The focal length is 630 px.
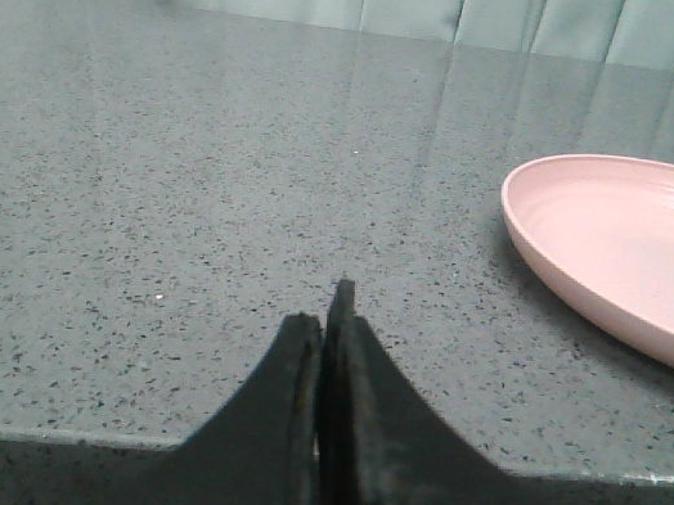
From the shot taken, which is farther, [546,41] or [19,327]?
[546,41]

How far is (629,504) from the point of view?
0.200m

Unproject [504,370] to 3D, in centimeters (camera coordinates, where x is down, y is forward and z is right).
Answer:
(4.3, 23.3, 6.1)

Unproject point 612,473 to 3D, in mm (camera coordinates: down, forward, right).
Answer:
(67, 198, 84)

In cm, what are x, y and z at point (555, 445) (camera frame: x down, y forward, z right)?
(6.1, 20.5, 6.9)

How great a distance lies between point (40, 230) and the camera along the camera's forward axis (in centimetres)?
27.4

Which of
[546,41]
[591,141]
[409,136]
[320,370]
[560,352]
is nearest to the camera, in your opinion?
[320,370]

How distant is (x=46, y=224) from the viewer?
0.917 feet

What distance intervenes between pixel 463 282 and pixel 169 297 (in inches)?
4.99

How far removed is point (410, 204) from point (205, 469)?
0.938 ft

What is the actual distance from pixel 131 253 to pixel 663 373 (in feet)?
0.708

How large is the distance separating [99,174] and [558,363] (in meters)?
0.239

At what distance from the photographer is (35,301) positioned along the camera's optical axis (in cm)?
23.3

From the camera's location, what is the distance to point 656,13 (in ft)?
2.437

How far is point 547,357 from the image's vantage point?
0.243 meters

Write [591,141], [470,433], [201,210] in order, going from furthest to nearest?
[591,141] → [201,210] → [470,433]

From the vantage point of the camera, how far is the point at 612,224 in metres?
0.348

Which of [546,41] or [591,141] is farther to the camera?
[546,41]

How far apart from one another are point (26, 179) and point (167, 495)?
291mm

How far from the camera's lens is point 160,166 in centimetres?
34.5

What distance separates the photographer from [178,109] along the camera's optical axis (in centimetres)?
42.8

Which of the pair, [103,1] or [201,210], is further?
[103,1]
